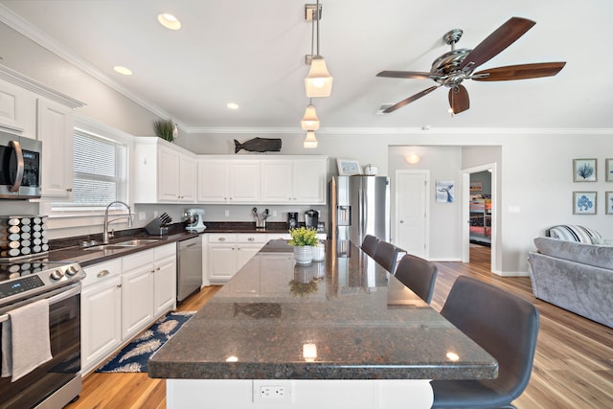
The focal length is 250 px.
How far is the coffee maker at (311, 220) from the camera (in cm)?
436.7
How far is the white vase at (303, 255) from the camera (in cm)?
160.9
